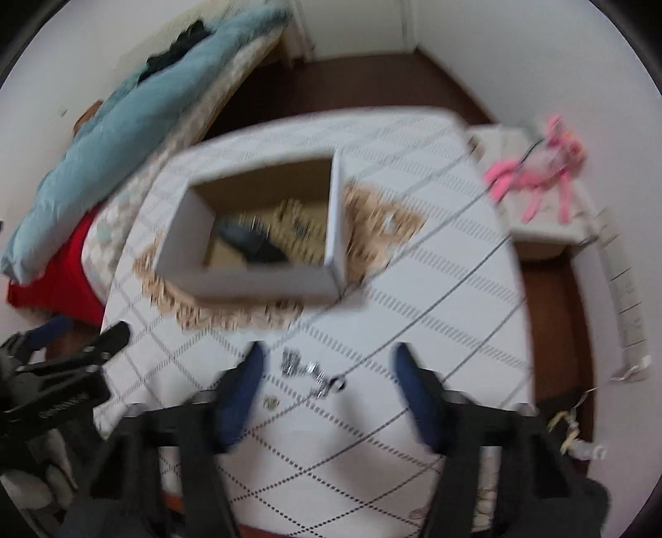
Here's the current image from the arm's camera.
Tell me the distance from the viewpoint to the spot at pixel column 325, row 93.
1196 millimeters from the camera.
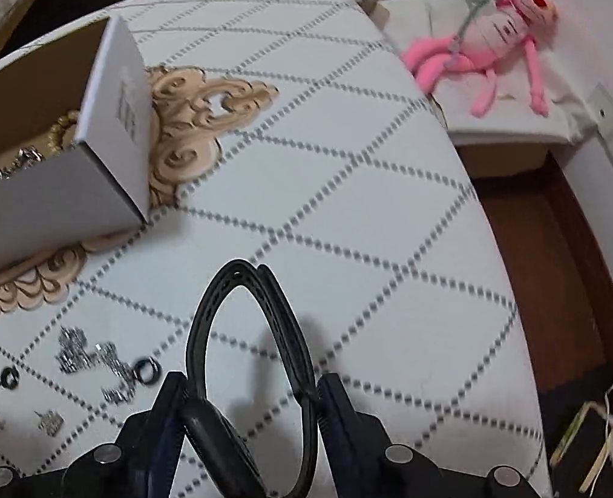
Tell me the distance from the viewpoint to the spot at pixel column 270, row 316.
124 millimeters from the camera.
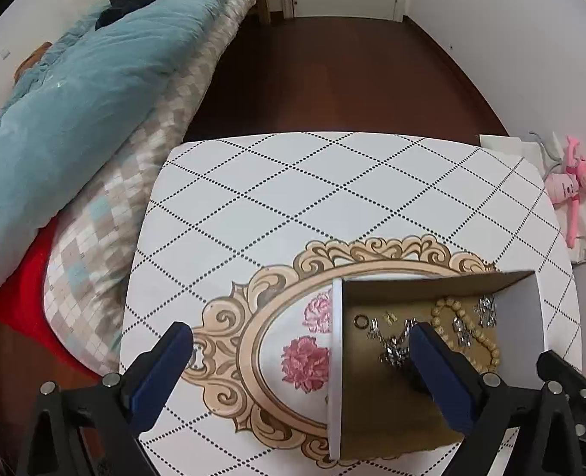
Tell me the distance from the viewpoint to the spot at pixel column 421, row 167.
276 millimeters from the camera.
